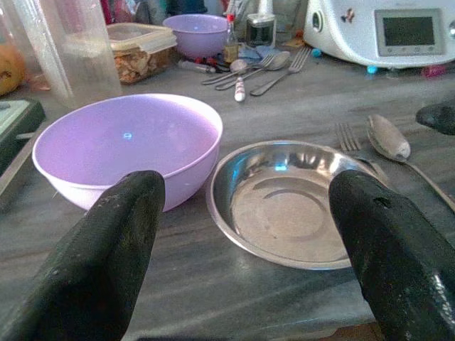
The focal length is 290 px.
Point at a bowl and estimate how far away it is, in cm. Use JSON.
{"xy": [166, 134], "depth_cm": 27.2}
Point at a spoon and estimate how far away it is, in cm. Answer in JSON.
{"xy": [387, 140], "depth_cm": 30.1}
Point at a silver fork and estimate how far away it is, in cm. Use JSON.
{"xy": [303, 52], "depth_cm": 60.3}
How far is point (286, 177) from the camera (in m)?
0.257
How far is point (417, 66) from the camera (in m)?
0.490
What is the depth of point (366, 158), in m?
0.291
